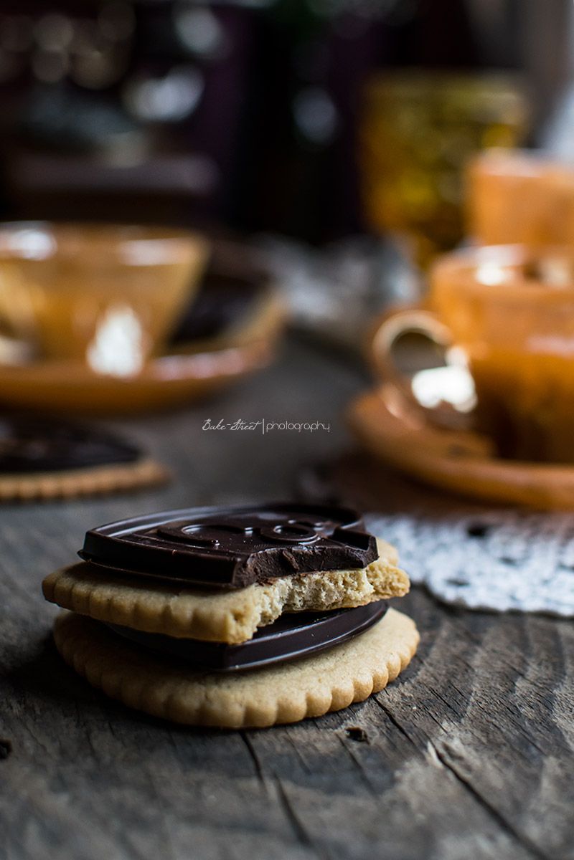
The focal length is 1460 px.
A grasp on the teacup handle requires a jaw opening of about 23 mm.
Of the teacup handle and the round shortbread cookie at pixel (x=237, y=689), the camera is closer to the round shortbread cookie.
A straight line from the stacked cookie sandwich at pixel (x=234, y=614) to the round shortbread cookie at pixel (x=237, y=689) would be 15 mm long.
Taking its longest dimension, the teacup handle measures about 35 mm.
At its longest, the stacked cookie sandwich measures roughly 69 mm.
